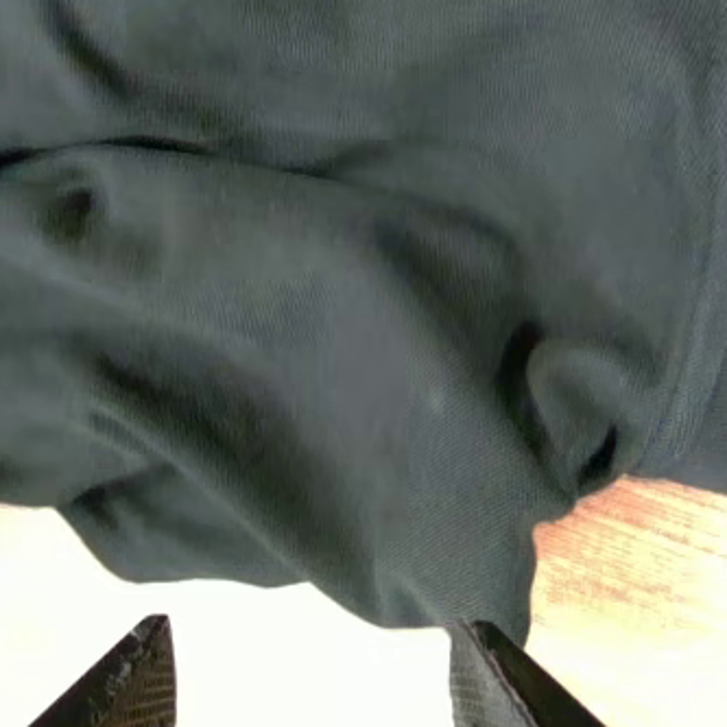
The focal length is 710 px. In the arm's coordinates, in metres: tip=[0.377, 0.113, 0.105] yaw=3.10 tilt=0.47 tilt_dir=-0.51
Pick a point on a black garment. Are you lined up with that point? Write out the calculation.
Black garment: pixel (638, 236)
Where the gripper would land: (502, 433)
Gap right in the picture ≈ 0.030 m
Gap up in the picture ≈ 0.054 m
Picture right, in the arm's axes = (cos(yaw), sin(yaw)) = (cos(3.10), sin(3.10)) = (-0.999, 0.042)
Picture up, in the arm's axes = (-sin(yaw), cos(yaw)) = (-0.042, -0.999)
Move = gap right * picture right + gap up * picture up = 0.030 * (-0.999, 0.042) + 0.054 * (-0.042, -0.999) = (-0.032, -0.053) m
Target = tip + move = (0.377, 0.113) + (-0.032, -0.053) = (0.345, 0.060) m
Length of the move = sqrt((-0.032)^2 + (-0.053)^2) = 0.062 m
Lined up (within 0.02 m)? 0.062 >= 0.02, so no
